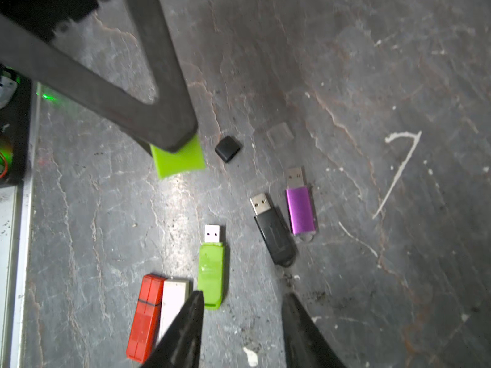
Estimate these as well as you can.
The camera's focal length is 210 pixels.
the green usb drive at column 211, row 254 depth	15.6 centimetres
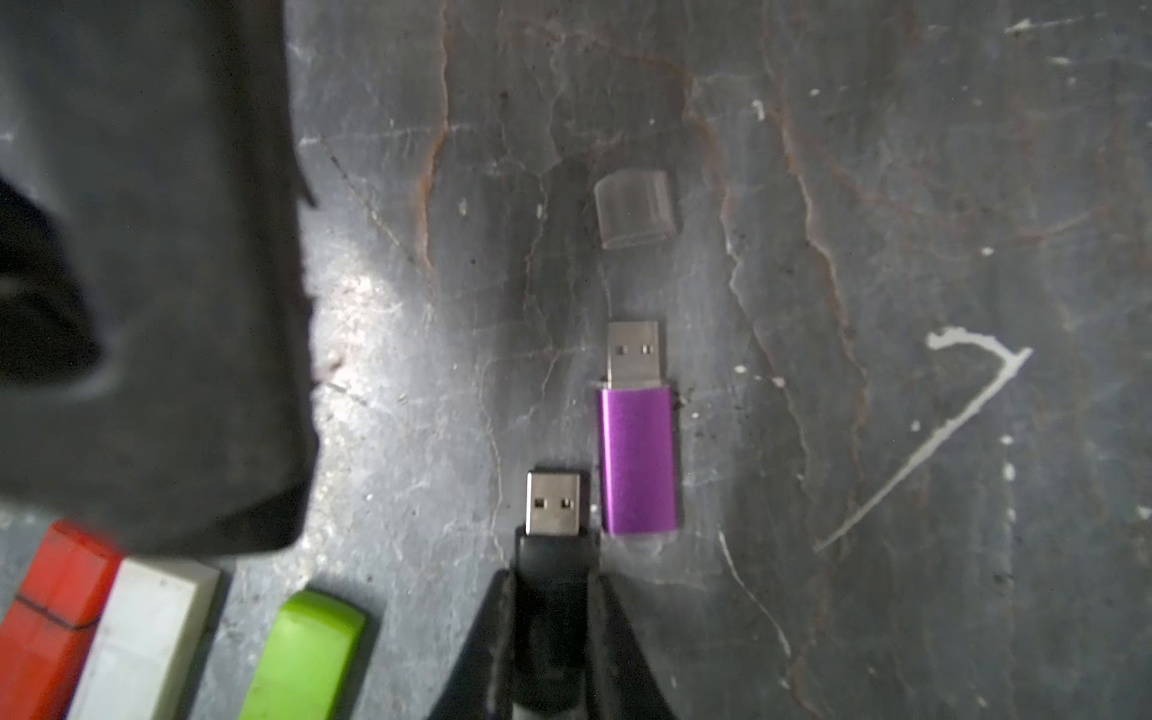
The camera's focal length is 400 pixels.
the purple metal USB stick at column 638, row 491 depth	9.0 centimetres
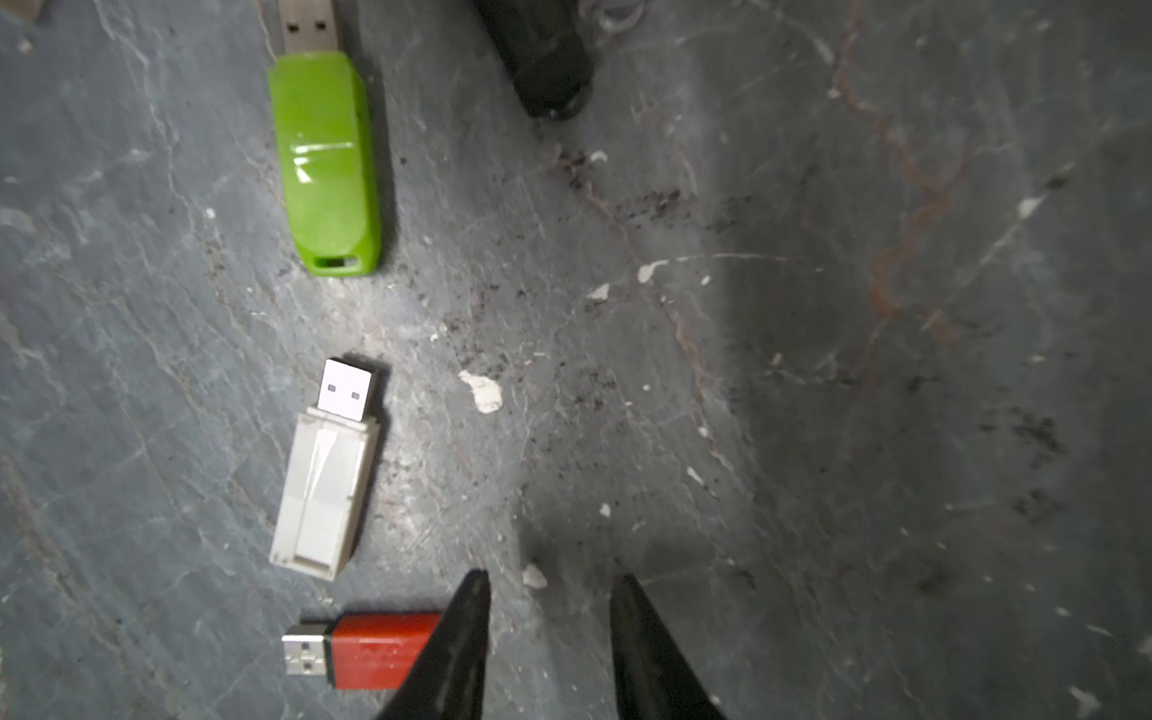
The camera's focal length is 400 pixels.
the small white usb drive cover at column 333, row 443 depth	10.2 centimetres
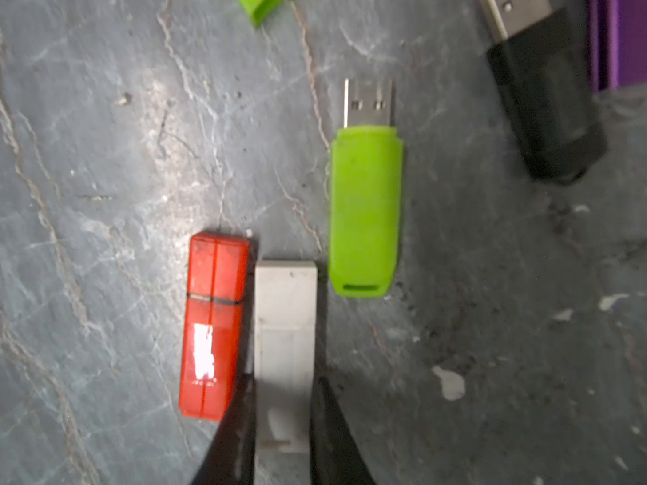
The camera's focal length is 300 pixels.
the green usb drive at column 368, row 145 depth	7.7 centimetres
